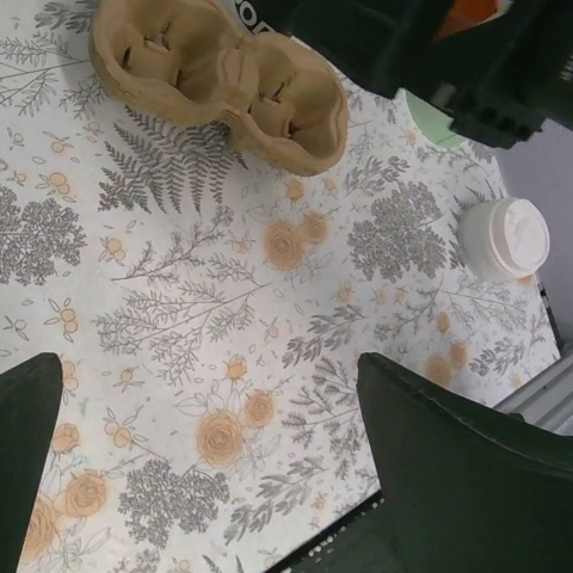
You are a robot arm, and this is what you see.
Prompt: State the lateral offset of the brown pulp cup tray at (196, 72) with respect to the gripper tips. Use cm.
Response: left: 1.5 cm

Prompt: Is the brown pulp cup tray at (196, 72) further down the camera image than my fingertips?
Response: no

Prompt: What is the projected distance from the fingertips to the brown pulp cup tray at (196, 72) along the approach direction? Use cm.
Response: about 30.0 cm

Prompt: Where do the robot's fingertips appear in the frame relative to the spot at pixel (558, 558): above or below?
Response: above

